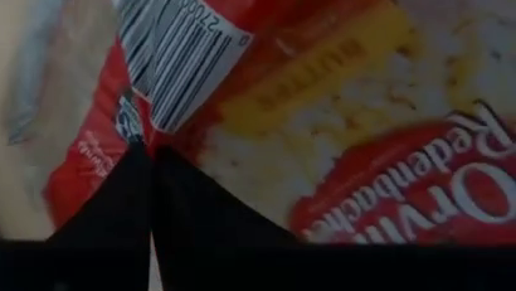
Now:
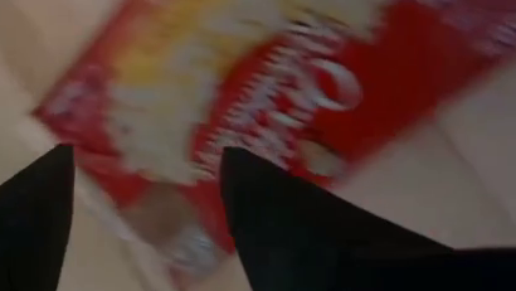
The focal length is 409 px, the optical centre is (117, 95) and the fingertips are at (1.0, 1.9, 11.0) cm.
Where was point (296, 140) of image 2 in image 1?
[419, 239]
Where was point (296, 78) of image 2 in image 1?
[441, 175]
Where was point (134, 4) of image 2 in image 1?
[263, 45]
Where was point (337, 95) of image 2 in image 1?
[487, 203]
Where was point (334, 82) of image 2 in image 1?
[487, 189]
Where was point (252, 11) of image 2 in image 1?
[405, 89]
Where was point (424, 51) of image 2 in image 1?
out of view
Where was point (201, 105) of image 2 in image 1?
[316, 178]
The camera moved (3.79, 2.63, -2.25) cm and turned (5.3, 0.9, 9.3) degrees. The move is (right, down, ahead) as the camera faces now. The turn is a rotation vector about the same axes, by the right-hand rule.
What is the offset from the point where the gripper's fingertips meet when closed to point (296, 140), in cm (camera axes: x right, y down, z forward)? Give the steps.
Same point in image 1: (419, 239)
Lens distortion: small
Without the rotation = (419, 239) rotated by (-5.3, -0.9, -9.3) degrees = (441, 229)
Disparity in x = 441 − 296 = 145 px
Pixels from centre = 441 − 117 = 324 px
Depth = (focal length × move right − pixels from centre × move ahead) ÷ disparity = (409 × 3.79 − 324 × (-2.25)) ÷ 145 = (1550.11 − (-729)) ÷ 145 = 2279.11 ÷ 145 = 15.7 cm
Right of the camera = (x − centre x) × depth ÷ focal length = (296 − 117) × 15.7 ÷ 409 = 6.9 cm
Down from the camera = (y − centre y) × depth ÷ focal length = (140 − 95) × 15.7 ÷ 409 = 1.7 cm
Offset = (right, down, depth) − fingertips = (6.9, 1.7, 15.7) − (1.0, 1.9, 11.0) = (5.9, -0.2, 4.7) cm
Between the fingers? no
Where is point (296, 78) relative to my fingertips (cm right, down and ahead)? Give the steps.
Same point in image 1: (441, 175)
Lens distortion: small
Without the rotation = (441, 175) rotated by (-5.3, -0.9, -9.3) degrees = (448, 160)
Disparity in x = 448 − 296 = 152 px
Pixels from centre = 448 − 117 = 331 px
Depth = (focal length × move right − pixels from centre × move ahead) ÷ disparity = (409 × 3.79 − 331 × (-2.25)) ÷ 152 = (1550.11 − (-744.75)) ÷ 152 = 2294.86 ÷ 152 = 15.1 cm
Right of the camera = (x − centre x) × depth ÷ focal length = (296 − 117) × 15.1 ÷ 409 = 6.6 cm
Down from the camera = (y − centre y) × depth ÷ focal length = (78 − 95) × 15.1 ÷ 409 = -0.6 cm
Offset = (right, down, depth) − fingertips = (6.6, -0.6, 15.1) − (1.0, 1.9, 11.0) = (5.6, -2.5, 4.1) cm
Between the fingers? no
